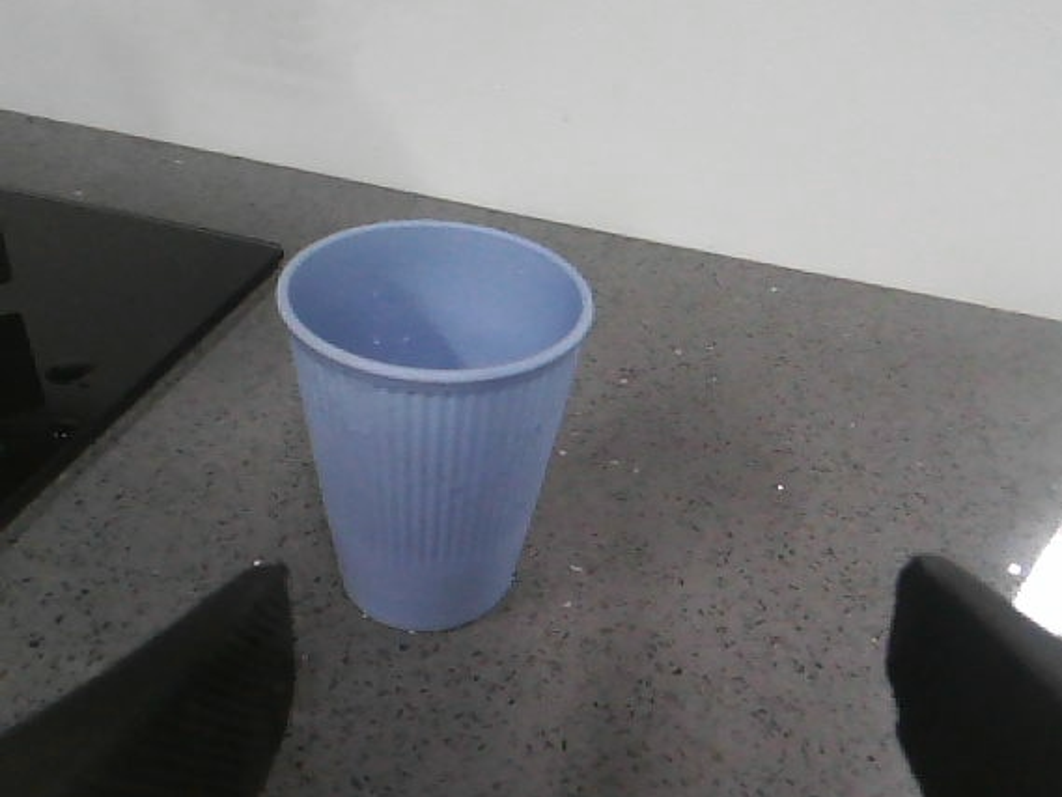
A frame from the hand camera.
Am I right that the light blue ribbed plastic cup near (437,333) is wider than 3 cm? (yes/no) Yes.
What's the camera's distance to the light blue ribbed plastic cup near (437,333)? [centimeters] 27.7 cm or so.
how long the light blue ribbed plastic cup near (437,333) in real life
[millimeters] Probably 118 mm.
